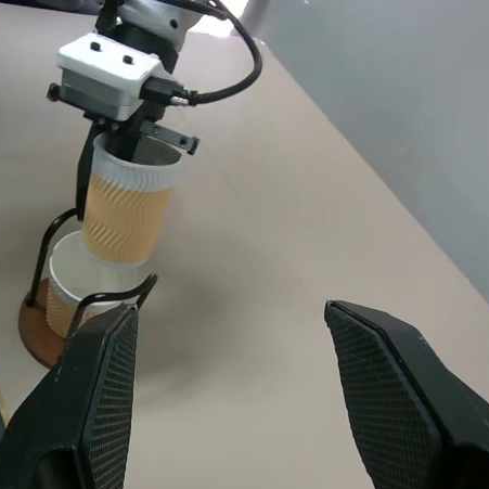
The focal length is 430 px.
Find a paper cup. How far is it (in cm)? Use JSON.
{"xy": [128, 200], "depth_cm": 29.6}
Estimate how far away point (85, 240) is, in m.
0.34
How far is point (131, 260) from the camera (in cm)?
34.6
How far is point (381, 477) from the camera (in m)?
0.08
